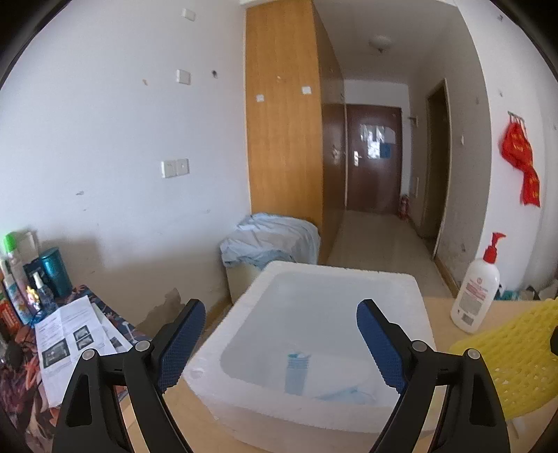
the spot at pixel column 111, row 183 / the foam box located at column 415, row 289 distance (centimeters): 96.7
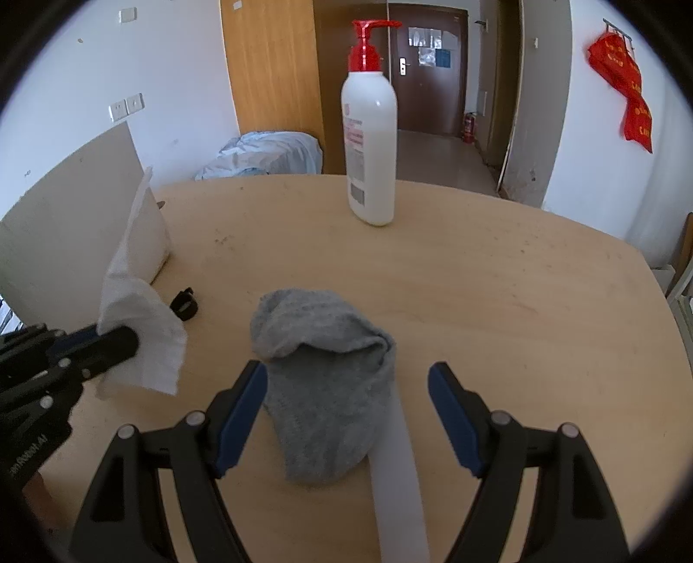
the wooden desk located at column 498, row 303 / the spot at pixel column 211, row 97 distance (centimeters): 167.7
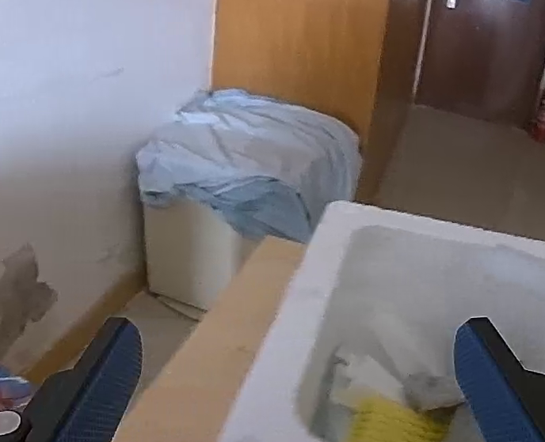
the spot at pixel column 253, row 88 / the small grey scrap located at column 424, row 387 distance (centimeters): 152.4
